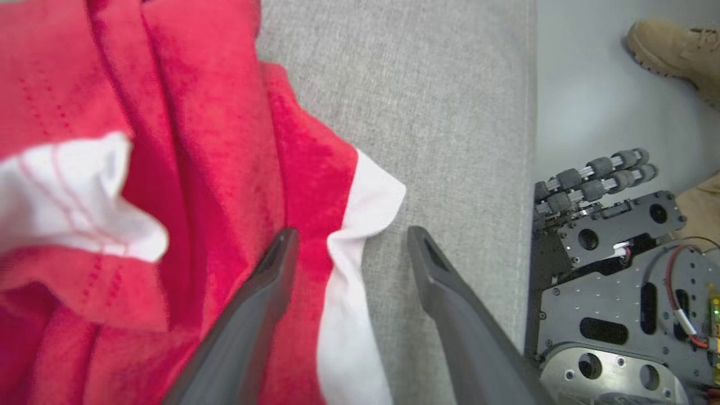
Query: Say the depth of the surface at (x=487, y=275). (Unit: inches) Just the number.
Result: 4.6
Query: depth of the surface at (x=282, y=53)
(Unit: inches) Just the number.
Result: 4.8
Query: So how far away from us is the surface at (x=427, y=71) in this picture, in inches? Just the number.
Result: 5.3
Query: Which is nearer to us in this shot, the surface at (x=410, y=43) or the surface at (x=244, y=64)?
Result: surface at (x=244, y=64)
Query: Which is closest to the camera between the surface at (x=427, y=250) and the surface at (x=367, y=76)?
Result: surface at (x=427, y=250)
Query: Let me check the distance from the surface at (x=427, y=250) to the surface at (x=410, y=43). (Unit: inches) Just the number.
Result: 4.1
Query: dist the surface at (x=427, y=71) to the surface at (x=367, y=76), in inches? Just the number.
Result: 1.2
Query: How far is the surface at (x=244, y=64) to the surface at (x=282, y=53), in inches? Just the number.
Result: 1.6
